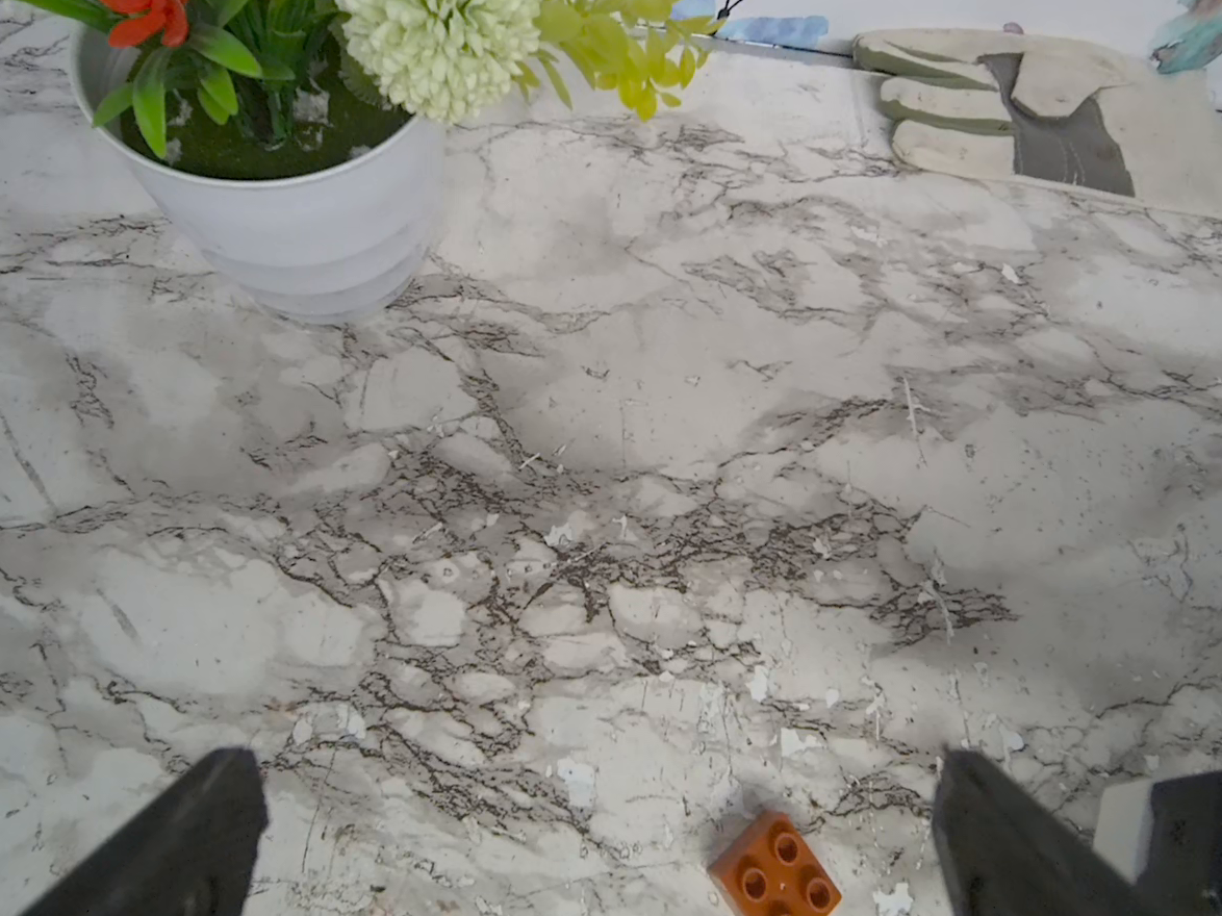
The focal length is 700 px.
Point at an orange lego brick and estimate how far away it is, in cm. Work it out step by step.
Location: (781, 892)
Edge pixels: (738, 915), (817, 860)
Span in the image = √((817 - 738)² + (915 - 860)²) = 96 px
Real span ≈ 3.3 cm
Distance = focal length · real span / span in the image = 700 · 3.3 / 96 = 24.1 cm
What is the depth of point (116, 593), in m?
0.276
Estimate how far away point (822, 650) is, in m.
0.298
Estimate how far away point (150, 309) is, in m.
0.328
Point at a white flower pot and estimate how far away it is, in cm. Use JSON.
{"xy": [323, 242], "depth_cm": 25.9}
